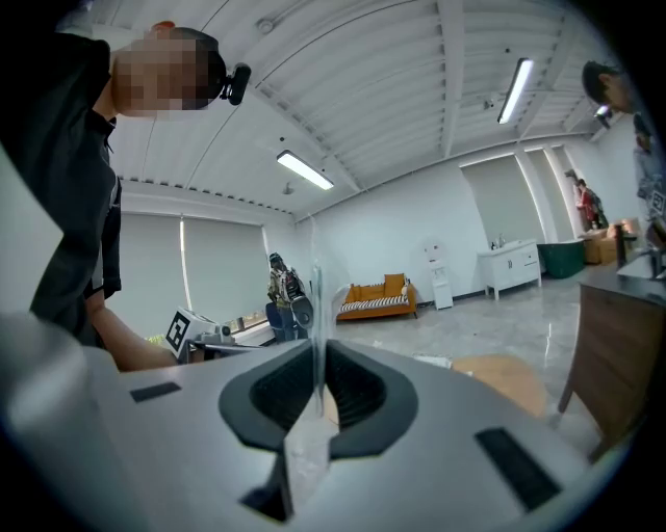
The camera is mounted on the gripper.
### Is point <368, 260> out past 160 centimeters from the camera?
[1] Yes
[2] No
1

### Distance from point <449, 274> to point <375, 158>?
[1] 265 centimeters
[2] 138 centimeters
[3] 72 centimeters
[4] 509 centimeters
1

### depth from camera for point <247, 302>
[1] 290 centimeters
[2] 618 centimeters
1

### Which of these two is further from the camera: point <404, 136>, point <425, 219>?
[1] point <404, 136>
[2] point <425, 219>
2

